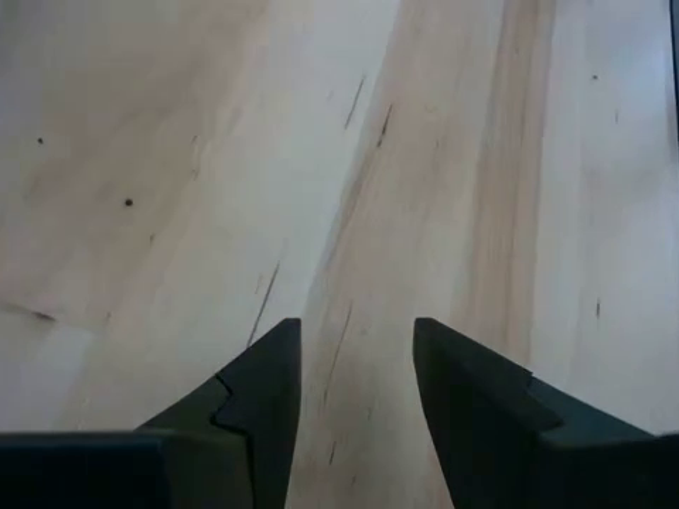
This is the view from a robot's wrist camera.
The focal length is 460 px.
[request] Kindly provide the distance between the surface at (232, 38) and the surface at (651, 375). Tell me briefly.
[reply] Just about 19.0 cm.
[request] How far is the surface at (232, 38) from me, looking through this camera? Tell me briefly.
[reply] Estimated at 15.2 cm.
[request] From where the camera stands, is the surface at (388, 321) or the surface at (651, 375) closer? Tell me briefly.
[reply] The surface at (388, 321), I think.
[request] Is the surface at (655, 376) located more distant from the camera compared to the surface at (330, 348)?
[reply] Yes
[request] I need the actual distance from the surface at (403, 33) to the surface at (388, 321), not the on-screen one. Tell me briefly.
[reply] Approximately 11.8 cm.
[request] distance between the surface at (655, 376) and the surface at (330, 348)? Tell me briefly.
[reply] Just about 12.7 cm.
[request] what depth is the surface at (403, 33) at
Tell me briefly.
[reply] Close to 18.3 cm.
